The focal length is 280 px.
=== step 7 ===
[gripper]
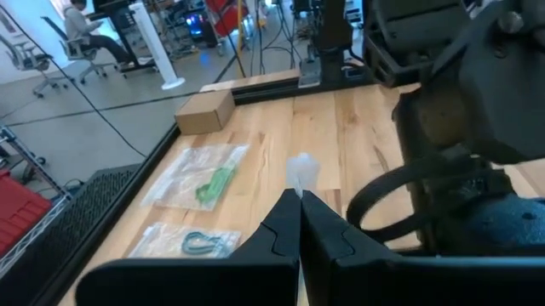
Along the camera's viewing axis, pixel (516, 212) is 14.4 cm out.
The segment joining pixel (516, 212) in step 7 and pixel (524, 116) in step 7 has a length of 5.7 cm.
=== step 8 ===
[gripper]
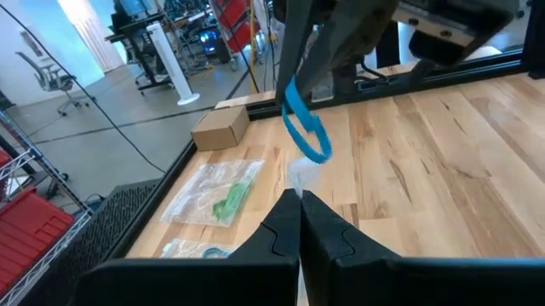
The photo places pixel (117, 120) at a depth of 364.1 cm.
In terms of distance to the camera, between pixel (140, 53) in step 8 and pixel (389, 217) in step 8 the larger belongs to pixel (140, 53) in step 8.
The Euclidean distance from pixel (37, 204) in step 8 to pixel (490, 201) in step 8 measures 142.7 cm.
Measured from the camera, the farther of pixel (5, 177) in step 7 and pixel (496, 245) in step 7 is pixel (5, 177) in step 7.
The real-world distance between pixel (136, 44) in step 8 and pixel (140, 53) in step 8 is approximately 13.2 cm.
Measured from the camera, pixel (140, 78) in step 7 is 398.6 cm away.
